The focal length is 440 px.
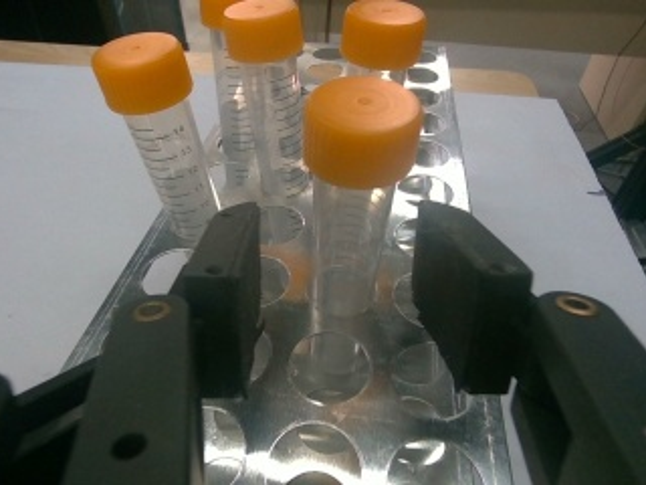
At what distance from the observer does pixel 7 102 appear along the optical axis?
0.351m

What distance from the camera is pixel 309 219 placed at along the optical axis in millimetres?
140

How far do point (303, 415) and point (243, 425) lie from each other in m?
0.013

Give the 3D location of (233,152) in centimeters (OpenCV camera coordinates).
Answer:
(-3.5, -3.5, 16.9)

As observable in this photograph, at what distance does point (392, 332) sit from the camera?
0.111 metres

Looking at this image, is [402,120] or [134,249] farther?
[134,249]

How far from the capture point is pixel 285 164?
5.55 inches

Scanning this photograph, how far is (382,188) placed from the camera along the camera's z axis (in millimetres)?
73

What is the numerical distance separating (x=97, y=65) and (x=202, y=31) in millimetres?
2647

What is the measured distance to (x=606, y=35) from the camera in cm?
130.0

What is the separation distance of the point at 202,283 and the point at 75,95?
0.370m

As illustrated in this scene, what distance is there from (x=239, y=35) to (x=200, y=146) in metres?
0.031

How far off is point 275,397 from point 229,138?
0.345 ft

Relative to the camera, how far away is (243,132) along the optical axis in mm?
164

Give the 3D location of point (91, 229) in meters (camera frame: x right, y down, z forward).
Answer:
(-0.132, -0.007, 0.244)

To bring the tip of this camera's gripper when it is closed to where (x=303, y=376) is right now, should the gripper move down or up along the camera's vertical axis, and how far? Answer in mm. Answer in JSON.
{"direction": "down", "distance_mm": 25}

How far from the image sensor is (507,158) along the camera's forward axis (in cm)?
30.4

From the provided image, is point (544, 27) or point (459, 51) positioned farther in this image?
point (459, 51)

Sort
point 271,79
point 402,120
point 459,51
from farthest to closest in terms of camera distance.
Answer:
point 459,51 > point 271,79 > point 402,120

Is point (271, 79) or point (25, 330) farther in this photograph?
point (25, 330)

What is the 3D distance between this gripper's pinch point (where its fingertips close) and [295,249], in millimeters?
23

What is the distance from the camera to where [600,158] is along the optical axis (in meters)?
1.278

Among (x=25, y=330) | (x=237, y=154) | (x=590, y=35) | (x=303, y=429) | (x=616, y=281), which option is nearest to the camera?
(x=303, y=429)

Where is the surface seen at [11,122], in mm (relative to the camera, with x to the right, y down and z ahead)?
(-242, -93, 328)

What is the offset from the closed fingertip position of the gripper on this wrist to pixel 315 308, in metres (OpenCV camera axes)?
(-0.006, 0.011, 0.002)

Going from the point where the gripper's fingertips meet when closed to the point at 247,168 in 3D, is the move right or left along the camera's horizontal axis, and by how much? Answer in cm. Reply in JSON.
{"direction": "left", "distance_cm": 3.3}

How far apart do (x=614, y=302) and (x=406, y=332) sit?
0.527ft
